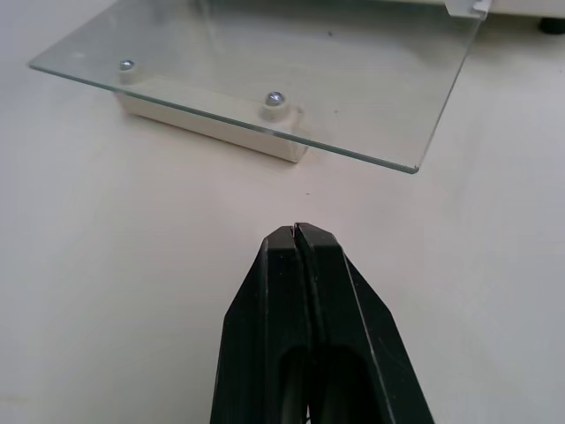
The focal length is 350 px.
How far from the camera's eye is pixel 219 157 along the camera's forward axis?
0.19 m

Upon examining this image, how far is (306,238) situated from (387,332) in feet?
0.09

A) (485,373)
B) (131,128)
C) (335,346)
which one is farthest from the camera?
(131,128)

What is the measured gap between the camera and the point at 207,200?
173 millimetres

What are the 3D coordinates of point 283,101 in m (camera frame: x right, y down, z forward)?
(0.003, -0.052, 0.165)

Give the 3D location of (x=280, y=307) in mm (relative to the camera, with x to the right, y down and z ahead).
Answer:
(0, 17, 62)

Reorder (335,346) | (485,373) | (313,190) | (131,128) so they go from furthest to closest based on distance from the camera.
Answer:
(131,128) → (313,190) → (485,373) → (335,346)

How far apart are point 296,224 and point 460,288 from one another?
7.8cm

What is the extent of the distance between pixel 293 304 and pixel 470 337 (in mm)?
89

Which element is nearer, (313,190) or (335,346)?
(335,346)

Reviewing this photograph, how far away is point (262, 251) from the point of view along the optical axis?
76 millimetres

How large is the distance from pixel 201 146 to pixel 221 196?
39 millimetres

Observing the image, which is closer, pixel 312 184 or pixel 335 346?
pixel 335 346

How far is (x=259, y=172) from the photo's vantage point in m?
0.18

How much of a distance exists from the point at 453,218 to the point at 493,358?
56 millimetres

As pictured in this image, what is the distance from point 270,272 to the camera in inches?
2.70

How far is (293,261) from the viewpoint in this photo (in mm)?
72

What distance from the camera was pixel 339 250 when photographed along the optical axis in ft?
0.24

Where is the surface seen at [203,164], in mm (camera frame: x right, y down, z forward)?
(-40, -25, 187)

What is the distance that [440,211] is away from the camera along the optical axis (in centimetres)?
14.8

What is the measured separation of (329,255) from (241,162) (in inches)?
4.71

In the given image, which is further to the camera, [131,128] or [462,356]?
[131,128]

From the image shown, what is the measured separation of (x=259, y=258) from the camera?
0.249ft
